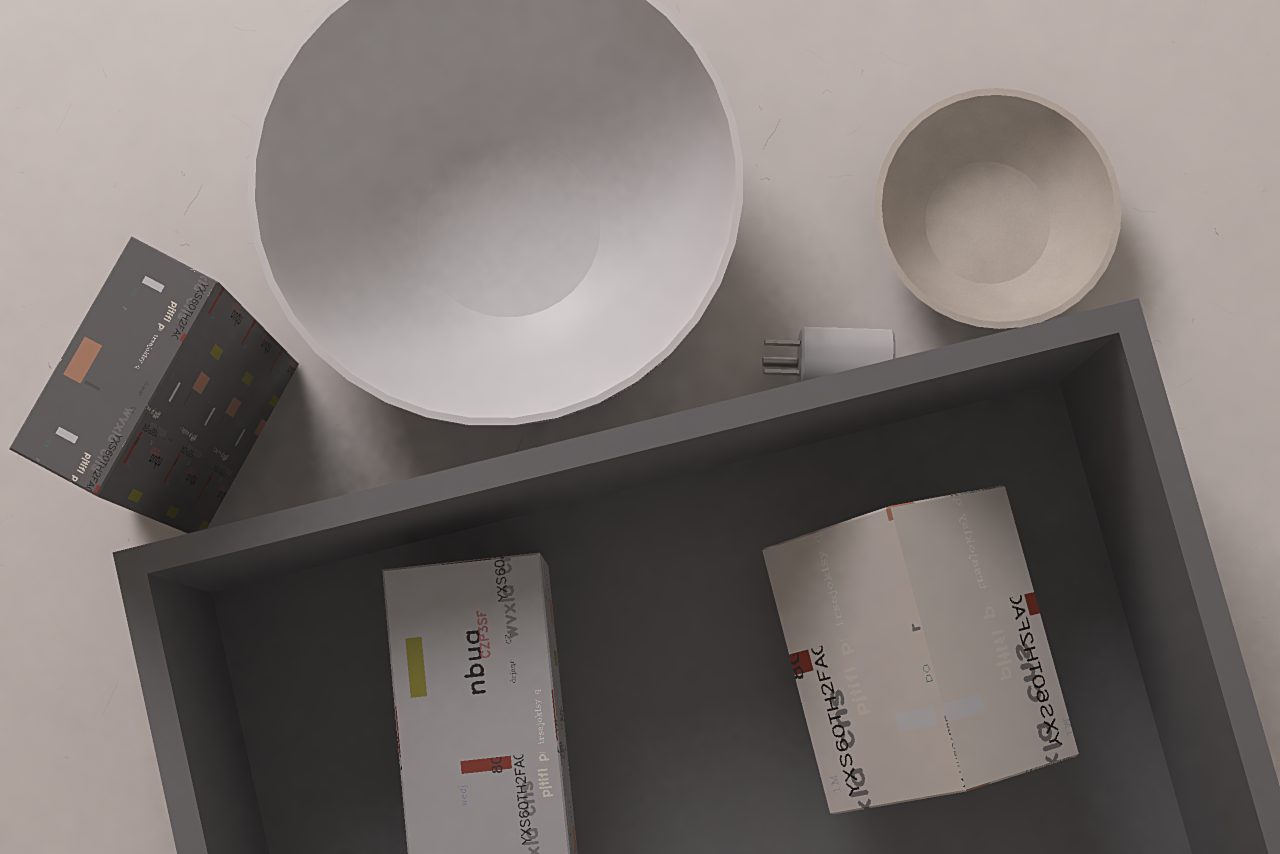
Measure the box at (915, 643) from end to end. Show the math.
Real size ≈ 11.1 cm
Endpoints: (879, 510), (957, 792)
Apparent size = √((957 - 879)² + (792 - 510)²) = 293 px
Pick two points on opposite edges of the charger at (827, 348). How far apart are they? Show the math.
Real size ≈ 5.8 cm
Endpoints: (762, 364), (893, 332)
Apparent size = √((893 - 762)² + (364 - 332)²) = 135 px
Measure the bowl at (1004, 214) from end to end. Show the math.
Real size ≈ 10.5 cm
Endpoints: (911, 121), (1084, 294)
Apparent size = √((1084 - 911)² + (294 - 121)²) = 245 px
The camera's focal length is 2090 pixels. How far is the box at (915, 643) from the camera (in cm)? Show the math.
Distance = focal length · real size / apparent size = 2090 · 11.1 / 293 = 79.2 cm
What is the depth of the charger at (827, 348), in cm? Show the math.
Distance = focal length · real size / apparent size = 2090 · 5.8 / 135 = 89.8 cm
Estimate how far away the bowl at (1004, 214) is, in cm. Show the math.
Distance = focal length · real size / apparent size = 2090 · 10.5 / 245 = 89.6 cm
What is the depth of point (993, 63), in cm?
93.2
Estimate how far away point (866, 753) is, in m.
0.824
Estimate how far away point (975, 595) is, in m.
0.814
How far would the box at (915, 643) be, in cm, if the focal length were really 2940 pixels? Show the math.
Distance = focal length · real size / apparent size = 2940 · 11.1 / 293 = 111.4 cm
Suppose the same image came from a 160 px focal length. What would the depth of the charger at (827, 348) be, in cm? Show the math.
Distance = focal length · real size / apparent size = 160 · 5.8 / 135 = 6.9 cm
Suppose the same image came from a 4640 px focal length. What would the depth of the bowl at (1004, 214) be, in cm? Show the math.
Distance = focal length · real size / apparent size = 4640 · 10.5 / 245 = 198.9 cm
